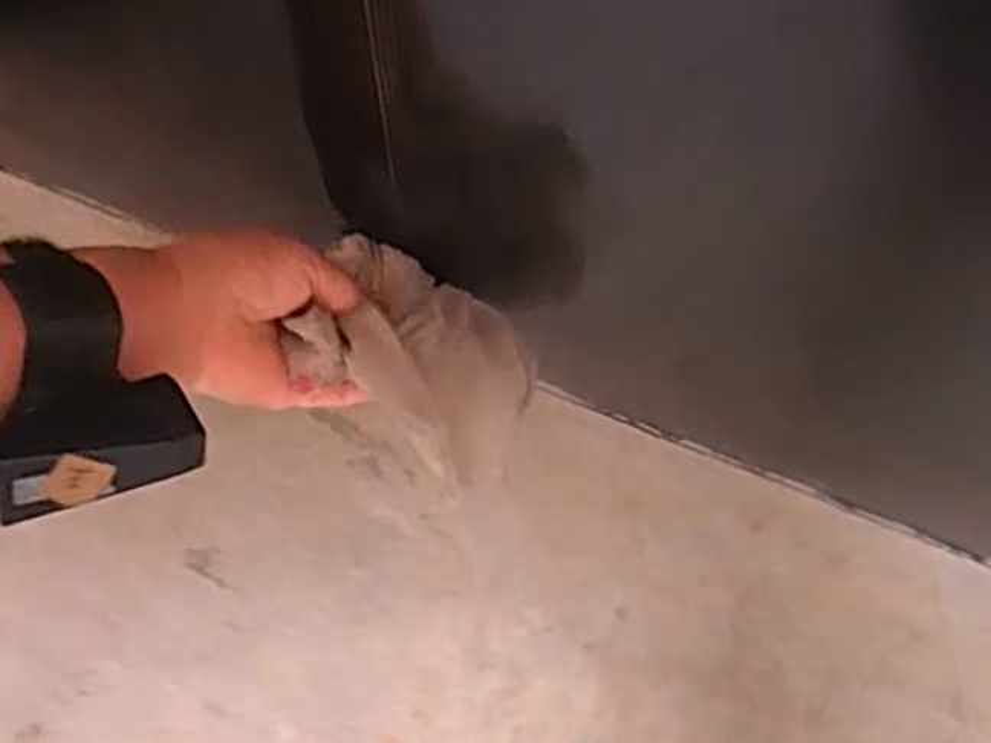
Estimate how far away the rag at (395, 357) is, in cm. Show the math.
Opposite edges: (281, 322), (505, 464)
Actual span ≈ 12.8 cm
Apparent span = sqrt((505 - 281)^2 + (464 - 322)^2) = 265 px
Focal length ≈ 1040 px
Distance from the camera = focal length * actual span / apparent span = 1040 * 12.8 / 265 = 50.2 cm
